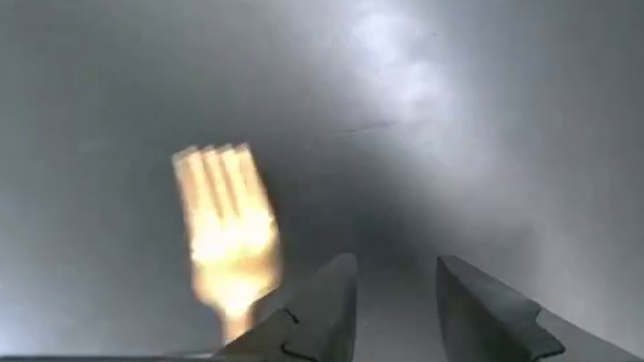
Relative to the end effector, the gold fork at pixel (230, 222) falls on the left.
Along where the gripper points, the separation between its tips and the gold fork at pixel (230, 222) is 3 cm.
